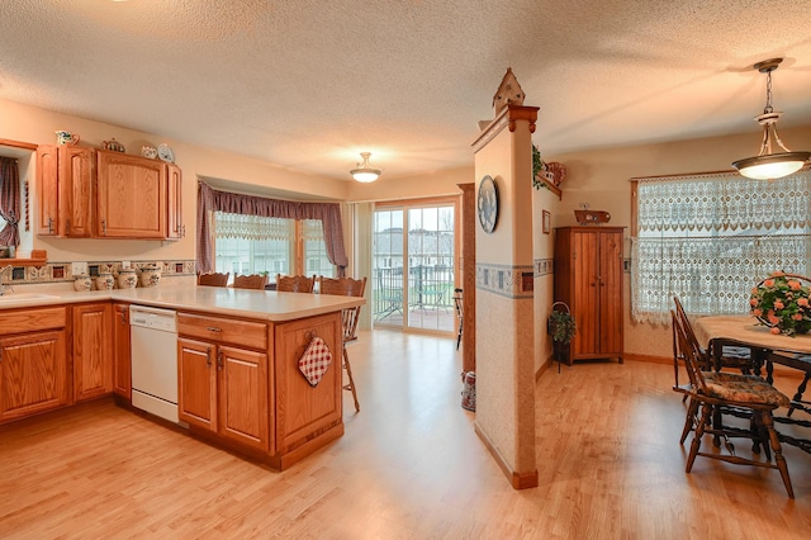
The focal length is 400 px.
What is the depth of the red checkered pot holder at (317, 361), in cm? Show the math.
Endpoints: (325, 343), (305, 379)
Actual size ~ 25.3 cm
Apparent size = sqrt((325 - 305)**2 + (379 - 343)**2) = 41 px
Depth = focal length * actual size / apparent size = 400 * 25.3 / 41 = 246.8 cm
